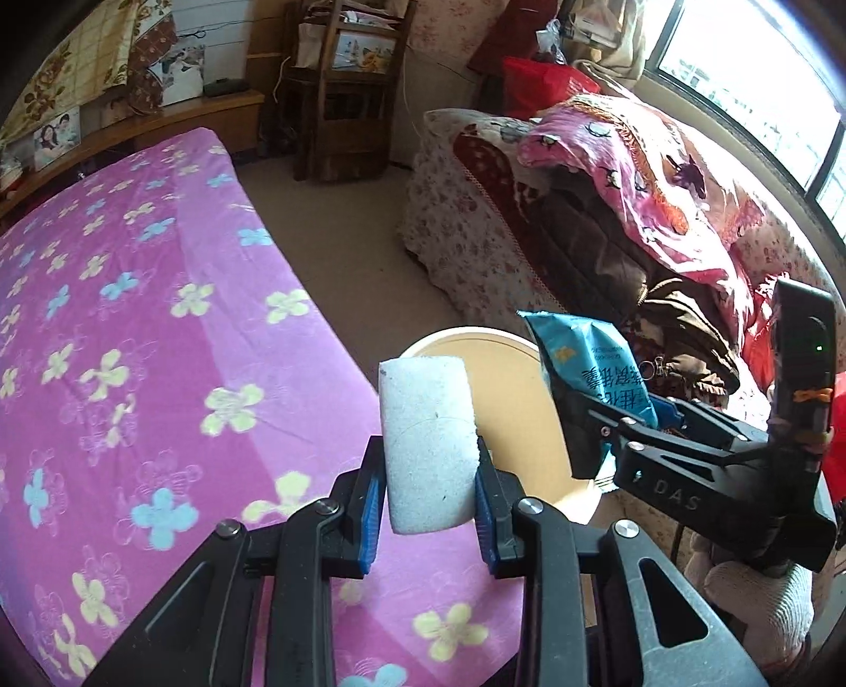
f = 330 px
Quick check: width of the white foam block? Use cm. 2.9 cm
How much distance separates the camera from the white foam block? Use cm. 10.3 cm
